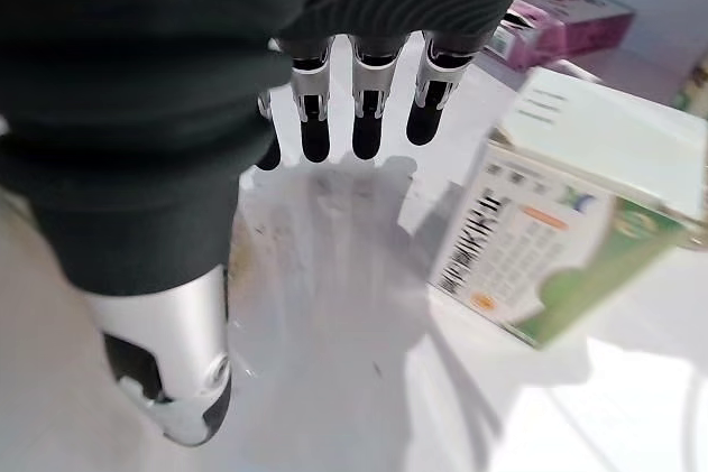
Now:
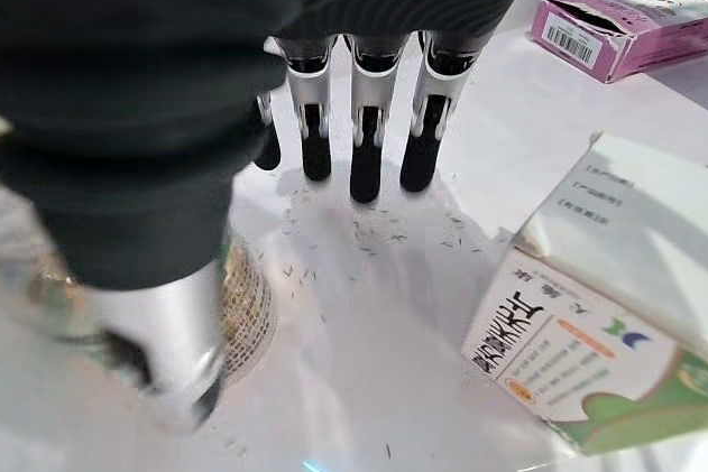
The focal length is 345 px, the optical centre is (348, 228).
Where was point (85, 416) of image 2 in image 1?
[43, 390]
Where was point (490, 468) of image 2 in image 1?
[465, 370]
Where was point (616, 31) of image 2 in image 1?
[525, 26]
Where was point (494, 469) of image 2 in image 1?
[468, 371]
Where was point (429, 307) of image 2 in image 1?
[396, 251]
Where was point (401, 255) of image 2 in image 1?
[365, 210]
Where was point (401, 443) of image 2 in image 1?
[386, 363]
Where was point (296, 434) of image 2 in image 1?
[286, 371]
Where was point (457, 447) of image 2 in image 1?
[435, 359]
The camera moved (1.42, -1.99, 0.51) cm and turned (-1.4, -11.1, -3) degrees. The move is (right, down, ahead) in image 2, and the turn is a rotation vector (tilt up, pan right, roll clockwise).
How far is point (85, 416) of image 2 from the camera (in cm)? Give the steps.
Same point in image 1: (43, 390)
Lens distortion: small
Without the rotation = (43, 390) rotated by (1.4, 11.1, 3) degrees = (142, 347)
Parallax in y = 347 - 416 = -69 px
Pixels from centre = 347 - 228 = 119 px
Depth = (focal length * move down - pixels from centre * move ahead) / parallax = (345 * (-1.99) - 119 * 0.51) / (-69) = (-686.55 - 60.69) / (-69) = -747.24 / (-69) = 10.8 cm
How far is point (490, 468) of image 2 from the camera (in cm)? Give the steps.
Same point in image 1: (465, 370)
Lens distortion: small
Without the rotation = (465, 370) rotated by (1.4, 11.1, 3) degrees = (536, 380)
Parallax in y = 380 - 468 = -88 px
Pixels from centre = 380 - 228 = 152 px
Depth = (focal length * move down - pixels from centre * move ahead) / parallax = (345 * (-1.99) - 152 * 0.51) / (-88) = (-686.55 - 77.52) / (-88) = -764.07 / (-88) = 8.7 cm
